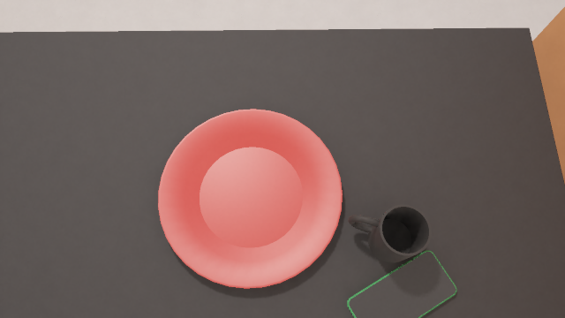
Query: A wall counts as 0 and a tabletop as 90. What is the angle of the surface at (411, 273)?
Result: ~90°
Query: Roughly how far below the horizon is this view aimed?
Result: ~71°
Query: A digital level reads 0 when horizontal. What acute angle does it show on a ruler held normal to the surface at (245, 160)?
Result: ~90°
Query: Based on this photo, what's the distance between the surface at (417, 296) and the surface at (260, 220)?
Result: ~24 cm
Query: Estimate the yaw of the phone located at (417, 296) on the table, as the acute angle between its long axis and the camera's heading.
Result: ~60°
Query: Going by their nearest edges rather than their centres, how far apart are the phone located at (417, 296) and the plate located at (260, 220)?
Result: ~7 cm
